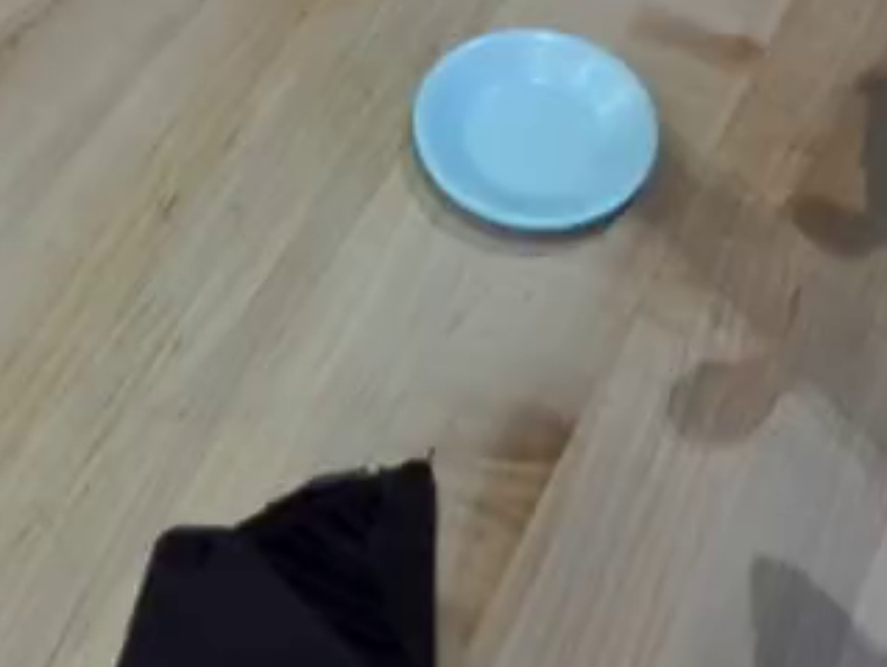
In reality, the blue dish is 3 inches wide.
